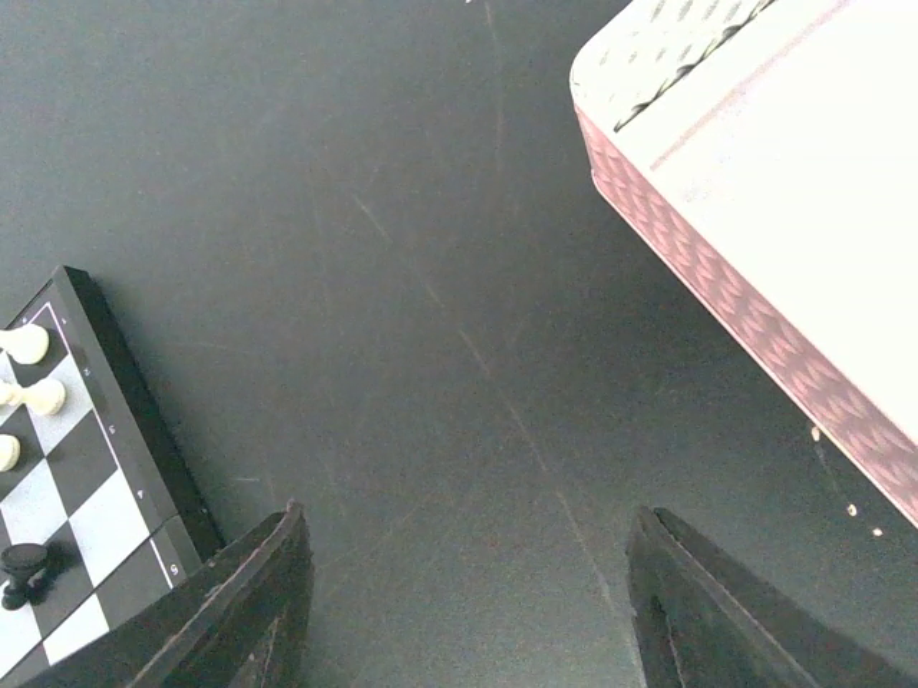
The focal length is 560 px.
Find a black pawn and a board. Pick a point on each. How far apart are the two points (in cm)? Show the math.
Black pawn: at (23, 559), depth ~ 21.2 cm
Board: at (101, 490), depth ~ 21.8 cm
Offset across the image ~ 3.5 cm
Depth offset = 21.8 - 21.2 = 0.6 cm
Distance = sqrt(offset across the image**2 + depth offset**2) = sqrt(3.5**2 + 0.6**2) = 3.6 cm
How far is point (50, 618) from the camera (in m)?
0.214
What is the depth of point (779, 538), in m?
0.146
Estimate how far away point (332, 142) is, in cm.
23.2
